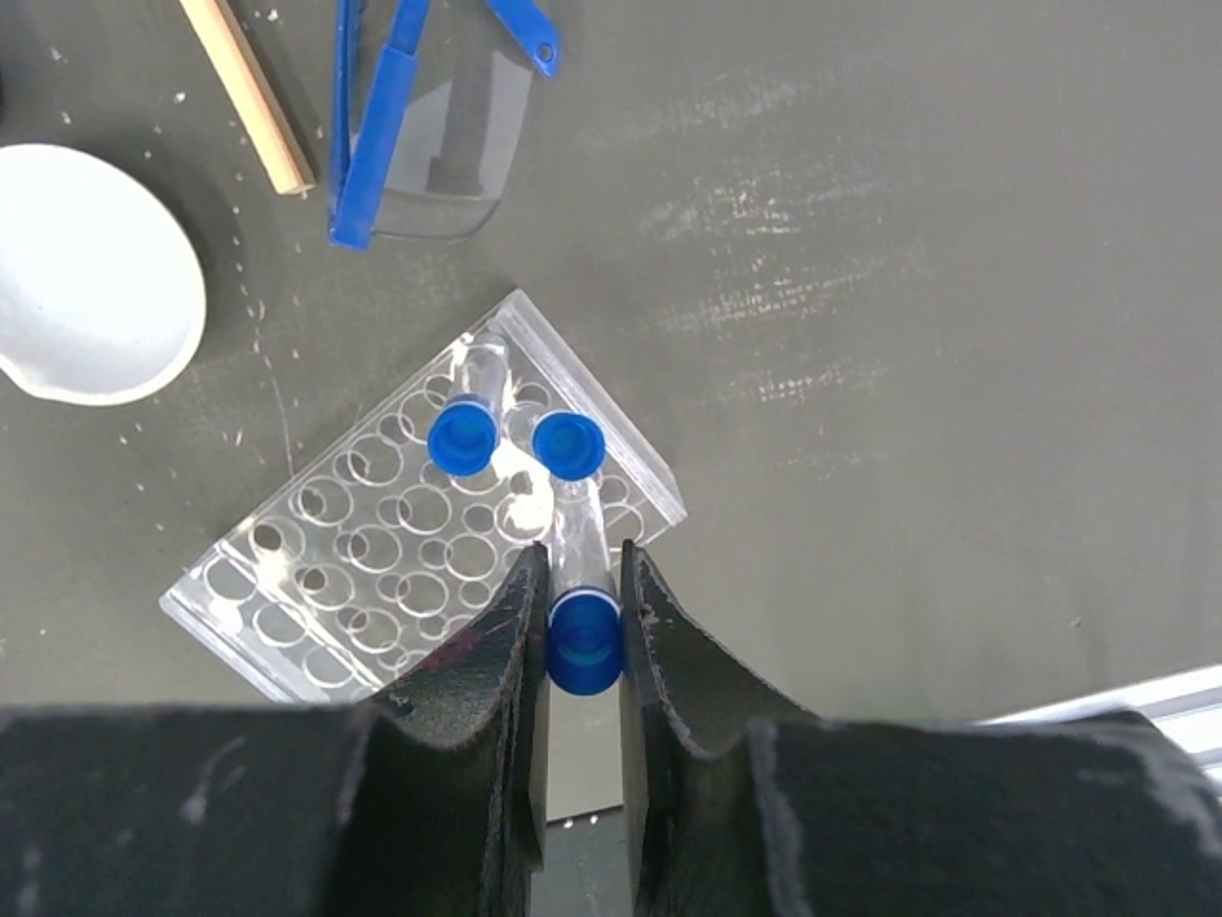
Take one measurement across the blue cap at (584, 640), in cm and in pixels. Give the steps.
Physical size ≈ 1.7 cm
Edge pixels: (584, 589), (584, 694)
Size in the image = 694 - 589 = 105 px
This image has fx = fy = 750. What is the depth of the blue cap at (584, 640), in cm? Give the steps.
Depth = focal length · physical size / size in the image = 750 · 1.7 / 105 = 12.1 cm
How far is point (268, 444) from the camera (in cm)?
23.2
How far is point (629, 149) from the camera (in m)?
0.21
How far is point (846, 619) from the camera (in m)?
0.27
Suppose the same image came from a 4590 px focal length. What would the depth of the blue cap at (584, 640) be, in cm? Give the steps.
Depth = focal length · physical size / size in the image = 4590 · 1.7 / 105 = 74.3 cm
